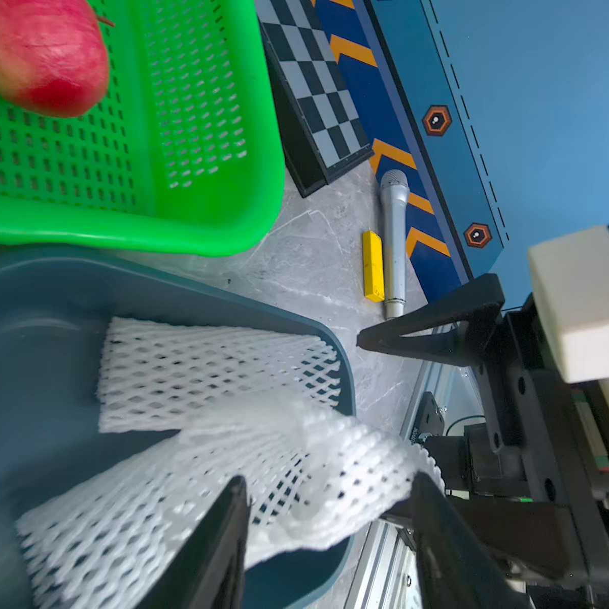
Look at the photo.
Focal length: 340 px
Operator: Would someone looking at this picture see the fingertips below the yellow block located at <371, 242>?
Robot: yes
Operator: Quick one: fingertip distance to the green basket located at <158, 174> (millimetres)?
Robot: 234 mm
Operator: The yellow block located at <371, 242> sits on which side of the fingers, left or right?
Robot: right
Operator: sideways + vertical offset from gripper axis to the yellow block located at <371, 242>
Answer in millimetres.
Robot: 56 mm right, 61 mm down
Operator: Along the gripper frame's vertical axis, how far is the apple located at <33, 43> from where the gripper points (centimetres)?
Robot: 11.6 cm up
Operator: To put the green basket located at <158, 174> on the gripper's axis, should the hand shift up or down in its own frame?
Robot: up
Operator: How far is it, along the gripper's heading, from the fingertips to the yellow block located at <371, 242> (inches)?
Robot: 15.6 in
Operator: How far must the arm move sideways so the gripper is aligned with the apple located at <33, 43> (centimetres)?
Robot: 13.7 cm left
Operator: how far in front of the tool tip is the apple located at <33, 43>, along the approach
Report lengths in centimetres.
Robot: 12.7 cm
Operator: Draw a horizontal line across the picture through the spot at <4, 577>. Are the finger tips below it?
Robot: no
